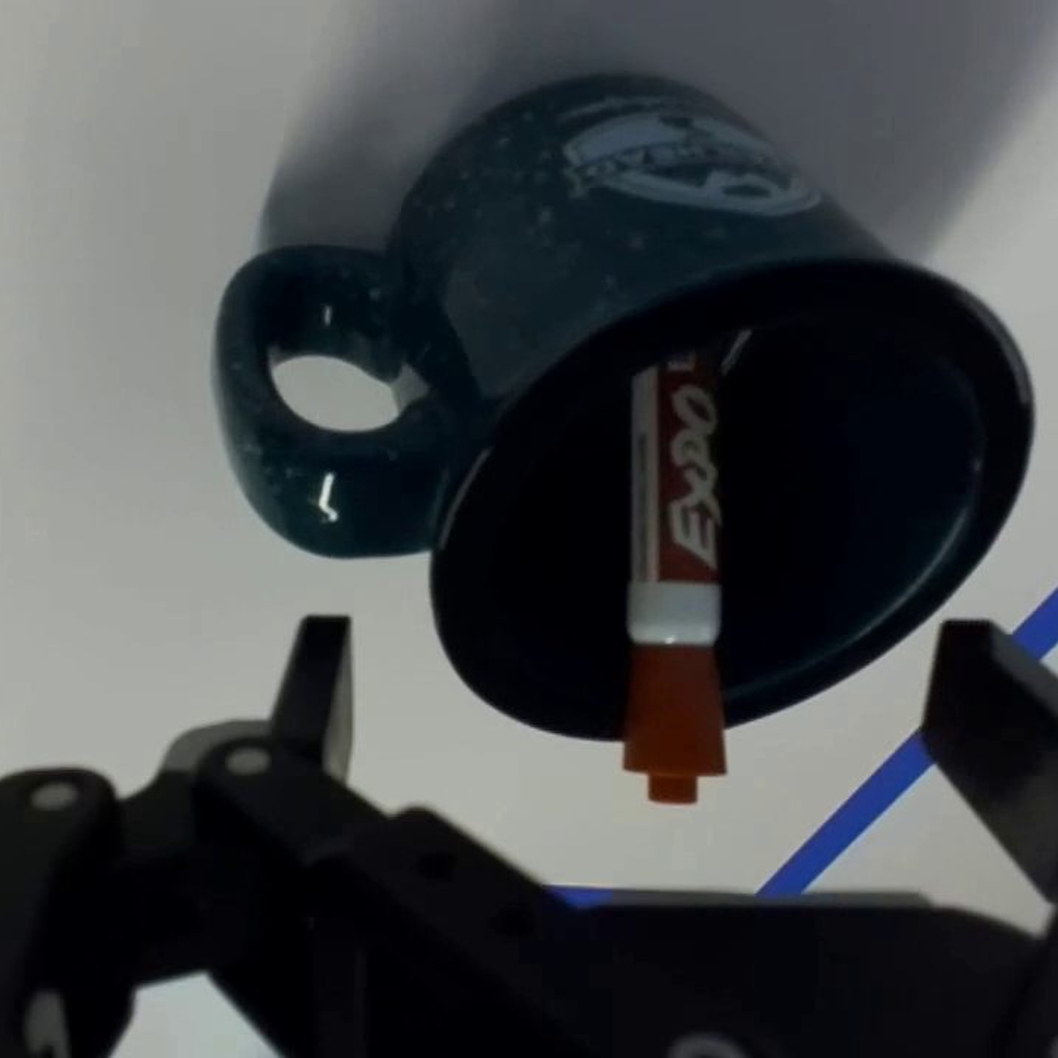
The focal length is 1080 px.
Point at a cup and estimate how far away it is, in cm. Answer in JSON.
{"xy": [617, 237], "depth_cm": 16.7}
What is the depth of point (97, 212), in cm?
21.1
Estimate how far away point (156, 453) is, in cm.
25.3
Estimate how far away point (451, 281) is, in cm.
18.8
